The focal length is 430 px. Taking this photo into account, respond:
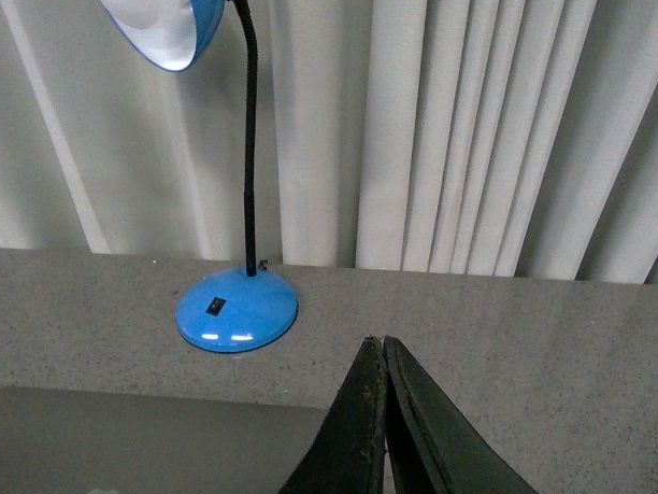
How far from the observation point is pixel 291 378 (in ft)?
1.383

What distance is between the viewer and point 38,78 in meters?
0.461

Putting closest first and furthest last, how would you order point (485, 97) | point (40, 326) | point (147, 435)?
point (147, 435) → point (485, 97) → point (40, 326)

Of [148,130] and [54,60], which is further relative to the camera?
[148,130]

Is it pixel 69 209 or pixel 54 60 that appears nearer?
pixel 54 60

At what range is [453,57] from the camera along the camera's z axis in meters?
0.417

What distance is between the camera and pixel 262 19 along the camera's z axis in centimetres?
43.6

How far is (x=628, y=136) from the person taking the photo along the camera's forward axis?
45.5cm

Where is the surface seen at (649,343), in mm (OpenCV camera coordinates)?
(358, 108, 466)

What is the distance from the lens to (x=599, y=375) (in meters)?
0.427

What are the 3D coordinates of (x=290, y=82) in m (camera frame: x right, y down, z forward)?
(-0.040, -0.173, 0.453)

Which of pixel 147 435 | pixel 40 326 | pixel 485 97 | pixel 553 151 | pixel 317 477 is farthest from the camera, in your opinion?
pixel 553 151

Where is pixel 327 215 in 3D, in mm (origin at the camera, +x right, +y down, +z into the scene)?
(-2, -40, 554)

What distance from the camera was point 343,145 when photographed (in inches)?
20.54

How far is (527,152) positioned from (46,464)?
54.1 cm

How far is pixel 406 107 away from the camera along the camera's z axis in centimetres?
44.7

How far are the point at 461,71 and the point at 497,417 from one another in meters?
0.335

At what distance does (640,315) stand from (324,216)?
0.405 metres

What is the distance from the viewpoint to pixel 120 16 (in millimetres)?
309

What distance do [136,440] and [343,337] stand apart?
221 mm

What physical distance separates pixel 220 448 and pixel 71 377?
18.3 centimetres

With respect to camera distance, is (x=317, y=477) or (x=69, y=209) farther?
(x=69, y=209)

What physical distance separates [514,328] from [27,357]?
528 mm
